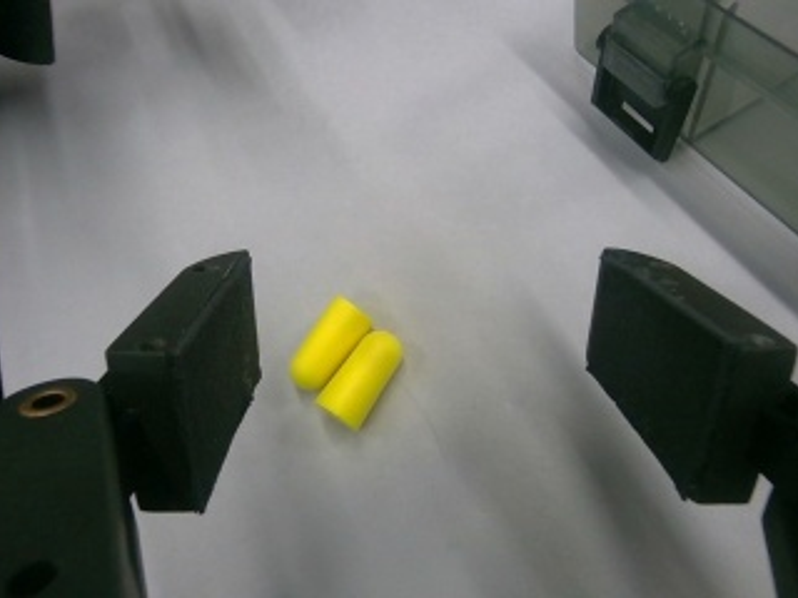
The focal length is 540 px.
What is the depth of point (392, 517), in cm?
12.3
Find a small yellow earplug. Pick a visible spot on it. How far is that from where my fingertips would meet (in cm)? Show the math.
Where the fingertips would meet: at (428, 330), depth ≈ 11.2 cm
Small yellow earplug: at (347, 399), depth ≈ 12.6 cm
Ahead = object depth - fingertip depth = 12.6 - 11.2 = 1.4 cm
Right of the fingertips ≈ -1.8 cm
Down from the fingertips ≈ 1.7 cm
Total distance = √(ahead² + right² + down²) = √(1.4² + (-1.8)² + 1.7²) = 2.8 cm
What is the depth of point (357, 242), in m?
0.157
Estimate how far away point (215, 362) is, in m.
0.081
